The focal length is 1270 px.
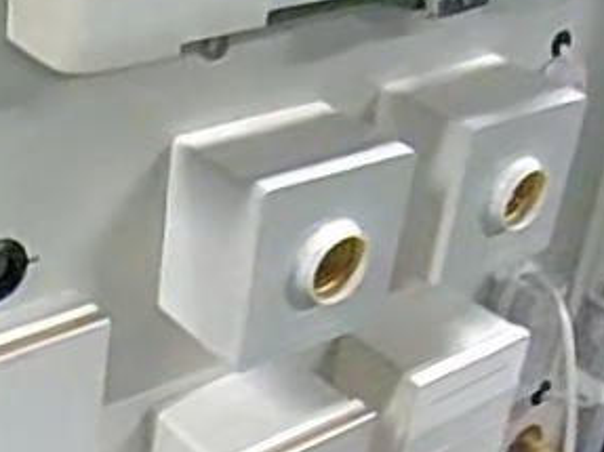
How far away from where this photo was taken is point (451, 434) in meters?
0.67

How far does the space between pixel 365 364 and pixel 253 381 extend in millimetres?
69

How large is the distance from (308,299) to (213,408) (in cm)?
9.1

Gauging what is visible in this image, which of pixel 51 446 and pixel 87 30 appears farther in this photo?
pixel 51 446

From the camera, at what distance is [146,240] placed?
53.2cm

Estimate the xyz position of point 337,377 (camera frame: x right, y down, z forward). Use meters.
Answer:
(0.018, 0.078, 0.649)

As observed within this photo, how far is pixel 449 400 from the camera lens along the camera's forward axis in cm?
65.0

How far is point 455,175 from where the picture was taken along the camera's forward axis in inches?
22.34

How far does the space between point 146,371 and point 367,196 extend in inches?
4.79

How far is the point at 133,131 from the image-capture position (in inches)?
19.62

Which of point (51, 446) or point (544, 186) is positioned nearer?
point (51, 446)

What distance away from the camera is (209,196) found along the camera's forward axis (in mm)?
501

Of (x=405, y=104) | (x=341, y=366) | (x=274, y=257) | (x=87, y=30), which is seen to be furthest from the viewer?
(x=341, y=366)

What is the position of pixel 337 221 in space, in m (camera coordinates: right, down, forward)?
(0.014, -0.002, 0.513)

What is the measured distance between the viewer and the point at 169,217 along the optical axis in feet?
1.73

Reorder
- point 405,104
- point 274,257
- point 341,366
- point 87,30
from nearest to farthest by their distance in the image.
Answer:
point 87,30, point 274,257, point 405,104, point 341,366

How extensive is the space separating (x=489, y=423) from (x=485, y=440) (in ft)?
0.04

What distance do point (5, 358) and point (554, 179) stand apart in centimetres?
28.5

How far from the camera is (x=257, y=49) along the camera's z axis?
0.51m

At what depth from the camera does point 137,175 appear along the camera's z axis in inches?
20.22

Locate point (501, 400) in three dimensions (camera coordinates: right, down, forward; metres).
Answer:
(0.108, 0.095, 0.689)

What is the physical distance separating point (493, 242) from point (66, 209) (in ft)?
0.73
